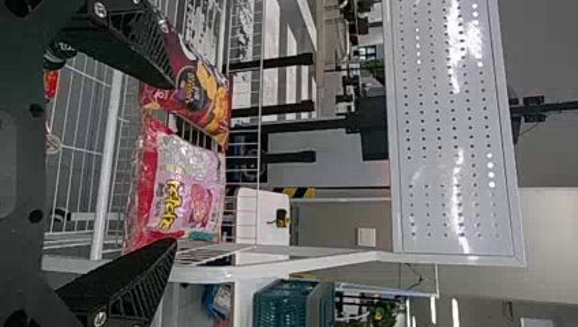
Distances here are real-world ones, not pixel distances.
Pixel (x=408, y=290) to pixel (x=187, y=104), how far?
5.6 feet
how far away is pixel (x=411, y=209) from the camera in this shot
1.6 feet
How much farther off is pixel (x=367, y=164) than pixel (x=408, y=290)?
1.4 feet
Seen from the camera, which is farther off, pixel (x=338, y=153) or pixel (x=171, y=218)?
pixel (x=338, y=153)
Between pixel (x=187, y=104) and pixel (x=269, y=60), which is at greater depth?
pixel (x=269, y=60)
